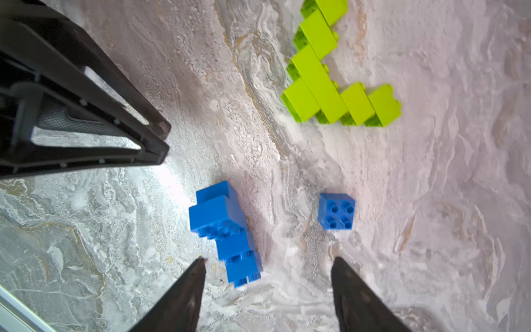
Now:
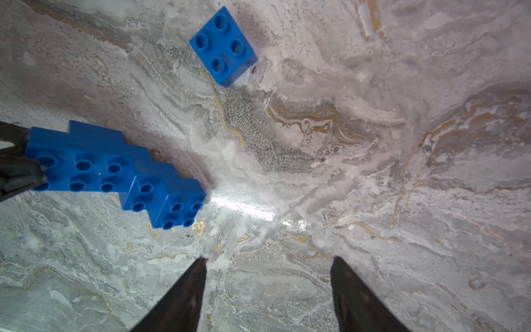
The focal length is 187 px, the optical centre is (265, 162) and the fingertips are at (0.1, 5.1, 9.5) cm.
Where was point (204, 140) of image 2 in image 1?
[282, 235]
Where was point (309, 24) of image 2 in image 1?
[376, 225]
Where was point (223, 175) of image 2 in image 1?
[276, 261]
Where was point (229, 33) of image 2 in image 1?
[348, 214]
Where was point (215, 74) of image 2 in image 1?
[325, 223]
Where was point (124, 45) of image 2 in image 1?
[282, 154]
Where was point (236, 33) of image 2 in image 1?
[351, 217]
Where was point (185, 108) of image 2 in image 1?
[287, 212]
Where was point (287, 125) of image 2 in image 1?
[331, 261]
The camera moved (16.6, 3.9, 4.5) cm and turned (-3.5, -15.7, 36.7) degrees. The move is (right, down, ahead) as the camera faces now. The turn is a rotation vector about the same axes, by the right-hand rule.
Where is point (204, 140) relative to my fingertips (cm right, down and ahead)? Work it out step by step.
In image 1: (282, 235)
Lens distortion: small
Without the rotation = (282, 235) rotated by (3.5, 15.7, -36.7) degrees = (373, 186)
Parallax in x = 373 − 204 = 169 px
Pixels from centre = 373 − 265 = 108 px
Depth = (focal length × move right − pixels from centre × move ahead) ÷ parallax = (187 × 16.6 − 108 × 4.5) ÷ 169 = (3104.2 − 486) ÷ 169 = 2618.2 ÷ 169 = 15.5 cm
Right of the camera = (x − centre x) × depth ÷ focal length = (204 − 265) × 15.5 ÷ 187 = -5.1 cm
Down from the camera = (y − centre y) × depth ÷ focal length = (140 − 162) × 15.5 ÷ 187 = -1.8 cm
Offset = (right, down, depth) − fingertips = (-5.1, -1.8, 15.5) − (0.1, 5.1, 9.5) = (-5.2, -6.9, 6.0) cm
Would the fingertips close on that exact spot? no
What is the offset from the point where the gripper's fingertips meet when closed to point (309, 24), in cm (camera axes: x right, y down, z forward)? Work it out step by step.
In image 1: (376, 225)
Lens distortion: small
Without the rotation = (376, 225) rotated by (3.5, 15.7, -36.7) degrees = (475, 111)
Parallax in x = 475 − 309 = 166 px
Pixels from centre = 475 − 265 = 210 px
Depth = (focal length × move right − pixels from centre × move ahead) ÷ parallax = (187 × 16.6 − 210 × 4.5) ÷ 166 = (3104.2 − 945) ÷ 166 = 2159.2 ÷ 166 = 13.0 cm
Right of the camera ≈ 3.1 cm
Down from the camera ≈ -8.9 cm
Offset = (right, down, depth) − fingertips = (3.1, -8.9, 13.0) − (0.1, 5.1, 9.5) = (3.0, -14.0, 3.5) cm
Would the fingertips close on that exact spot? no
